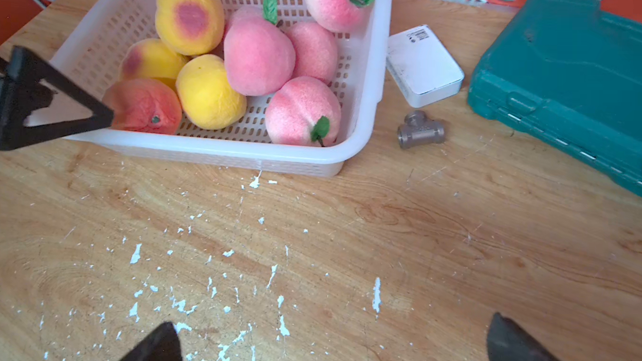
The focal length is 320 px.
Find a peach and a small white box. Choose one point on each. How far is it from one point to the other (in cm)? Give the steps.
Peach: pixel (305, 100), depth: about 31.7 cm
Small white box: pixel (428, 76), depth: about 38.8 cm
Difference across the image: about 14.8 cm
Depth difference = 38.8 - 31.7 = 7.1 cm
Distance = sqrt(difference across the image^2 + depth difference^2) = sqrt(14.8^2 + 7.1^2) = 16.4 cm
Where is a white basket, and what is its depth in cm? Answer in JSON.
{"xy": [118, 21], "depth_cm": 40.9}
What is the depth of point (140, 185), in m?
0.381
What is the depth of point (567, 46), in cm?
34.5
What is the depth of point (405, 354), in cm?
26.9
